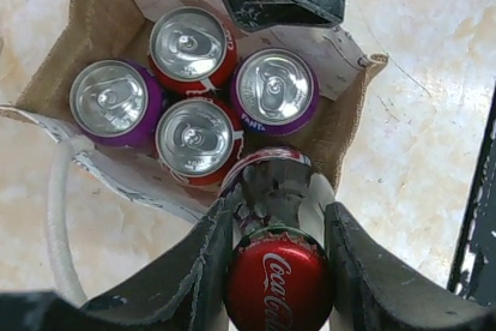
Does the width of the purple soda can at column 274, row 88 exceed 10 centimeters? True or false?
=> false
